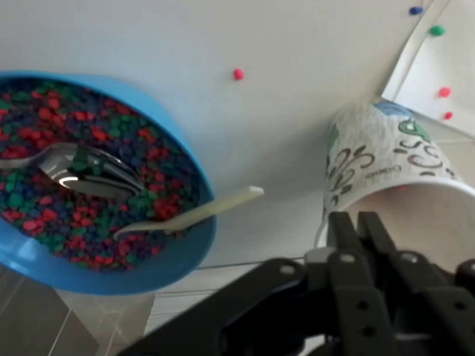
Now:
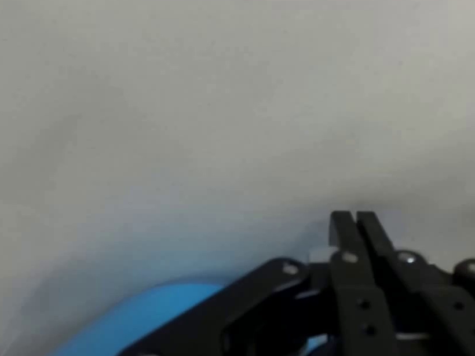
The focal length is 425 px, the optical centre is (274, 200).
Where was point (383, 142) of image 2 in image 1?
[273, 21]
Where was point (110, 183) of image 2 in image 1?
out of view
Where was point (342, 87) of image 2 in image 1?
out of view
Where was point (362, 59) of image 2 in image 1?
out of view
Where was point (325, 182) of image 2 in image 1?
[231, 37]
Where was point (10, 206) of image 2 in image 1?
out of view
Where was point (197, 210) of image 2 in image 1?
[138, 27]
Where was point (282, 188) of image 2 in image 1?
[202, 31]
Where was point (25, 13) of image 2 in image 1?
out of view
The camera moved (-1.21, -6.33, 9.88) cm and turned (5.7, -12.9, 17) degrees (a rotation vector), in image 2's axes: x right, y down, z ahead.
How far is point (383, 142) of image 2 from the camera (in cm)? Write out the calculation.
In image 1: (273, 21)
Lens distortion: small
Corrected for the turn = (273, 21) rotated by (-5.7, 12.9, -17) degrees = (322, 61)
Disparity in y = 61 - 142 = -81 px
Pixels from centre = 61 - 200 = -139 px
Depth = (focal length × move down - pixels from centre × move ahead) / disparity = (425 × (-6.33) - (-139) × 9.88) / (-81) = (-2690.25 - (-1373.32)) / (-81) = -1316.93 / (-81) = 16.3 cm
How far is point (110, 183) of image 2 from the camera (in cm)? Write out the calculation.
In image 1: out of view, so can't triangulate
Depth by eye ≈ 17.5 cm
